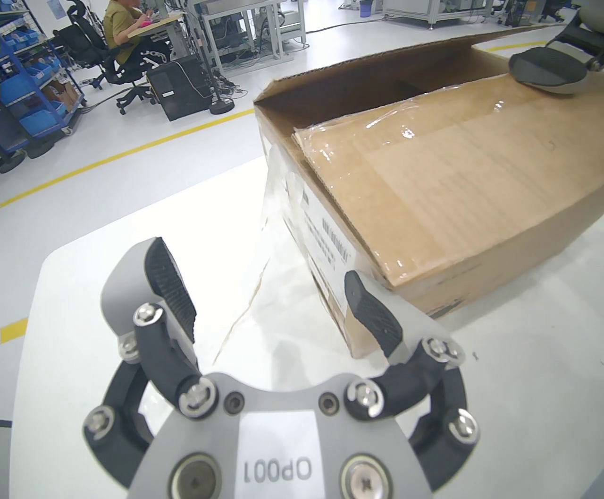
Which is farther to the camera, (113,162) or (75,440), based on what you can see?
(113,162)

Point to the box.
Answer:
(448, 188)

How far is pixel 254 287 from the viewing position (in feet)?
0.98

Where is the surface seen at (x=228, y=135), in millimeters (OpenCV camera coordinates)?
(-493, -929, 1889)

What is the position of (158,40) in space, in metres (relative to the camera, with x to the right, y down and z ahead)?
(-1.373, -2.185, 2.234)

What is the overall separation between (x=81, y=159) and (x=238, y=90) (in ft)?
5.78

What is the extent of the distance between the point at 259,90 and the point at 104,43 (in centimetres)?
184.4

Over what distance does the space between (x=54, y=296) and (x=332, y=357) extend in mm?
432

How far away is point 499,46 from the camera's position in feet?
7.66

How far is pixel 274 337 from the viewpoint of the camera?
25.7 cm

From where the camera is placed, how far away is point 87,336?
290mm

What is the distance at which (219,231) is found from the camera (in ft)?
1.21

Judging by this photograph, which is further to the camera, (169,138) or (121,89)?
(121,89)

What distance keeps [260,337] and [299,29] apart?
4246 mm

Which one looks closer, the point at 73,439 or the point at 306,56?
the point at 73,439

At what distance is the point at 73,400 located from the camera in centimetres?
24.2

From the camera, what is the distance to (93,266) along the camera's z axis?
0.36 meters

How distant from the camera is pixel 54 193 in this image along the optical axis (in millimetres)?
1794
